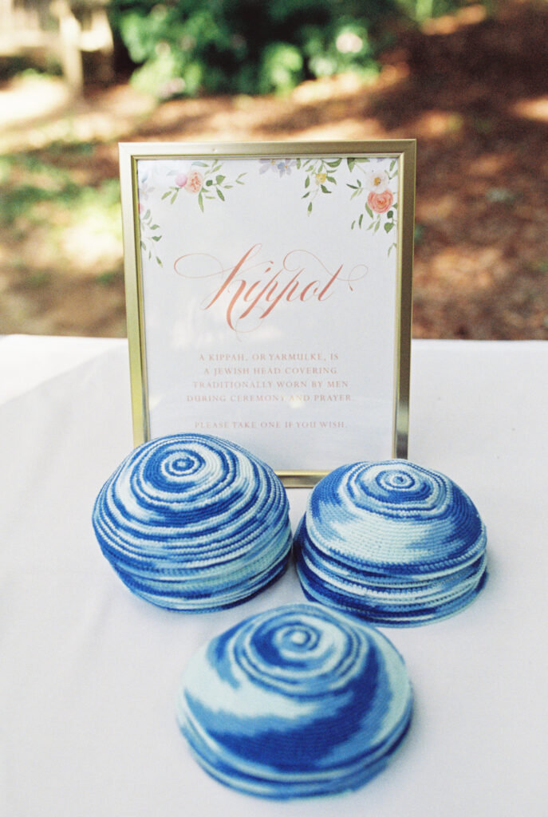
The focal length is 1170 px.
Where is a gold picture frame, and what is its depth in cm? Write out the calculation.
Location: (315, 188)
Endpoints: (122, 210), (411, 291)
Span in pixels = √((411 - 122)² + (291 - 210)²) = 300 px
Physical span ≈ 23.5 cm
Depth = focal length · physical span / span in pixels = 1170 · 23.5 / 300 = 91.7 cm
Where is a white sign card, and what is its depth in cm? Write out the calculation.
Location: (272, 297)
Endpoints: (230, 145), (316, 479)
Span in pixels = √((316 - 230)² + (479 - 145)²) = 345 px
Physical span ≈ 27.4 cm
Depth = focal length · physical span / span in pixels = 1170 · 27.4 / 345 = 92.9 cm
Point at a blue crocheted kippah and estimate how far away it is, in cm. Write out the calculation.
Location: (295, 704)
Endpoints: (177, 715), (411, 692)
Span in pixels = √((411 - 177)² + (715 - 692)²) = 235 px
Physical span ≈ 14.0 cm
Depth = focal length · physical span / span in pixels = 1170 · 14.0 / 235 = 69.7 cm
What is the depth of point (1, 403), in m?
1.10
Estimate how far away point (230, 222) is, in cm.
92.5
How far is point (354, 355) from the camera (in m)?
0.94
